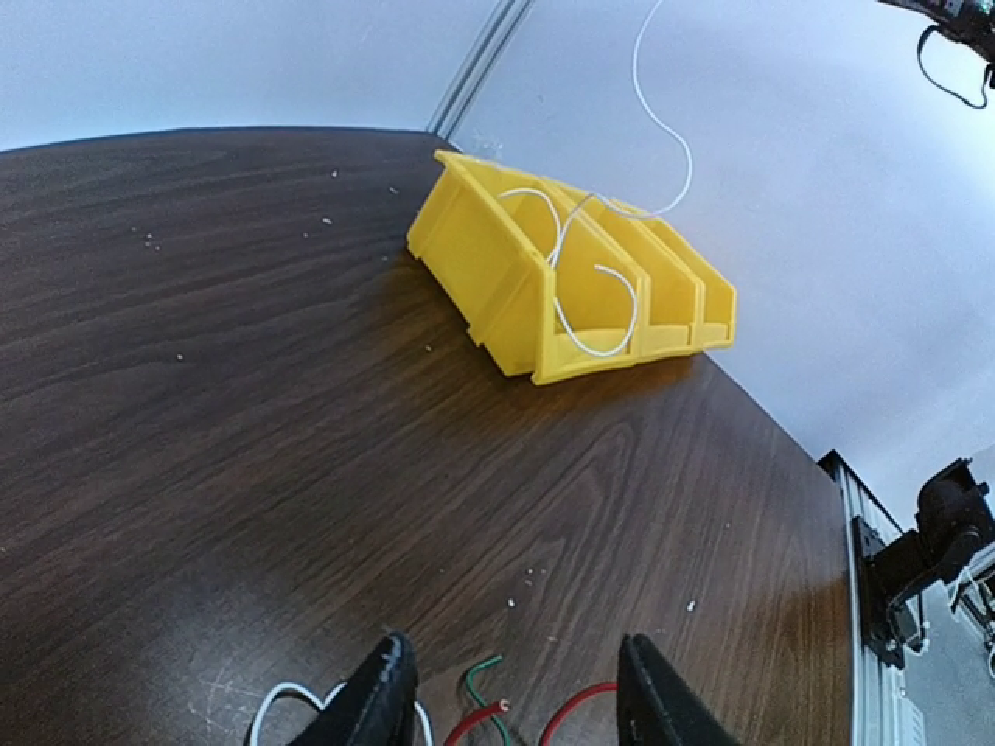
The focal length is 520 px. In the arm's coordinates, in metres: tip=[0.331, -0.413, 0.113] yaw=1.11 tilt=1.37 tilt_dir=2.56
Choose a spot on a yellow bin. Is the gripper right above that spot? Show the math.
Yellow bin: at (485, 244)
Spot straight below the gripper: (371, 744)
Offset right in the image ~ -0.004 m
Offset up in the image ~ 0.275 m
Image right, in the arm's axes = (cos(yaw), sin(yaw)) = (cos(1.11), sin(1.11)) = (0.445, 0.896)
Image up, in the arm's axes = (-sin(yaw), cos(yaw)) = (-0.896, 0.445)
Move = offset right * image right + offset up * image up = -0.004 * (0.445, 0.896) + 0.275 * (-0.896, 0.445) = (-0.248, 0.119) m
Target = tip + move = (0.331, -0.413) + (-0.248, 0.119) = (0.083, -0.294) m
Distance to move = sqrt((-0.248)**2 + 0.119**2) = 0.275 m
Lined up (within 0.02 m)? 0.275 >= 0.02, so no
